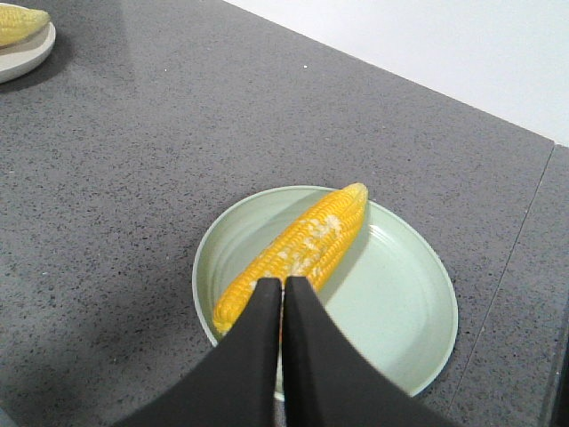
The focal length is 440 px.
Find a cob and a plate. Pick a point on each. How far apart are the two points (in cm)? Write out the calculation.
Cob: at (308, 249), depth: about 31.6 cm
Plate: at (388, 297), depth: about 35.1 cm
Difference across the image: about 7.7 cm
Depth difference = 35.1 - 31.6 = 3.5 cm
Total distance = sqrt(difference across the image^2 + depth difference^2) = sqrt(7.7^2 + 3.5^2) = 8.5 cm
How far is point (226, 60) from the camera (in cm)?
60.4
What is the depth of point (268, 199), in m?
0.388
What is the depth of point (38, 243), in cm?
34.9
